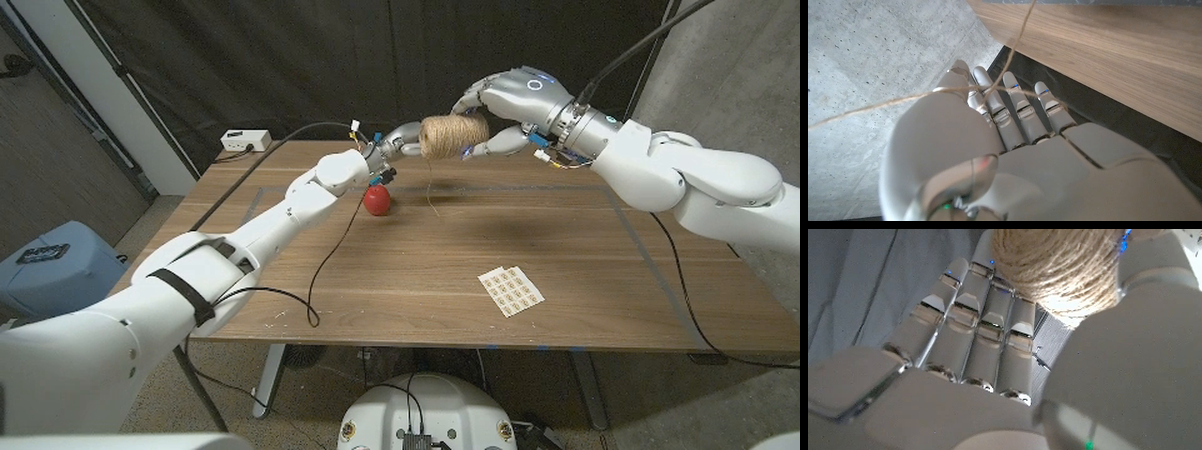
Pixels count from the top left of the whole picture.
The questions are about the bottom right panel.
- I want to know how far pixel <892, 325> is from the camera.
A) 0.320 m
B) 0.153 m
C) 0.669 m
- C) 0.669 m
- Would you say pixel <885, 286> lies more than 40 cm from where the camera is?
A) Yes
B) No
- A) Yes
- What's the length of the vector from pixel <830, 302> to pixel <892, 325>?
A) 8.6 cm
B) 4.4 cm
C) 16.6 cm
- C) 16.6 cm
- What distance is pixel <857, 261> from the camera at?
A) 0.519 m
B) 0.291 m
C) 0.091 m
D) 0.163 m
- A) 0.519 m
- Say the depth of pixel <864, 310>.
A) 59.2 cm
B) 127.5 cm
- A) 59.2 cm
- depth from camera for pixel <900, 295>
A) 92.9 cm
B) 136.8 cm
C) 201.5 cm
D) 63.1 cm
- D) 63.1 cm
